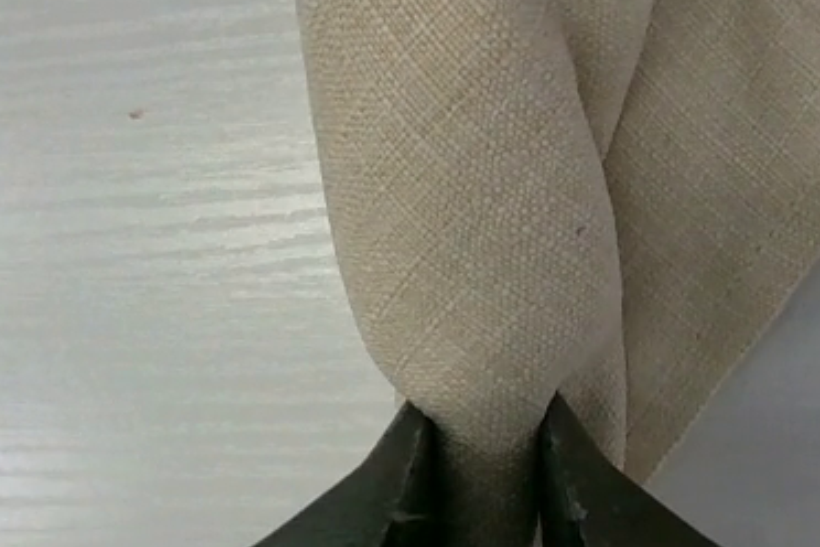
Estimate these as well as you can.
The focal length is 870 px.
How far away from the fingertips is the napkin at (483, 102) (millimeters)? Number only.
59

